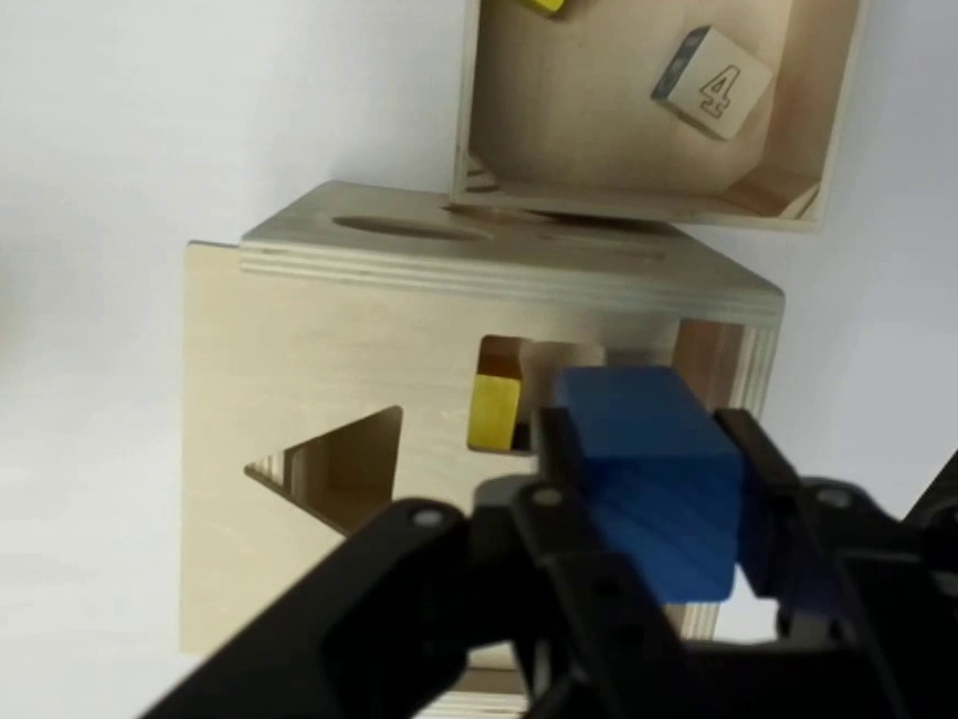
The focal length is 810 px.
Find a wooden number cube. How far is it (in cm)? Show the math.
Position in the image: (715, 83)
Opposite edges: (674, 57), (754, 109)
Size in pixels = sqrt((754 - 674)**2 + (109 - 57)**2) = 95 px
Real size ~ 3.6 cm
Depth = focal length * real size / size in pixels = 810 * 3.6 / 95 = 30.7 cm
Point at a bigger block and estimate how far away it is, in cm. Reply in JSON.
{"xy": [656, 478], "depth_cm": 14.3}
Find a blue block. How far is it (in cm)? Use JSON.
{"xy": [655, 412], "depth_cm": 16.1}
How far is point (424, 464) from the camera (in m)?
0.23
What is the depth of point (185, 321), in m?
0.22
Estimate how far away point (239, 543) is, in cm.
23.8
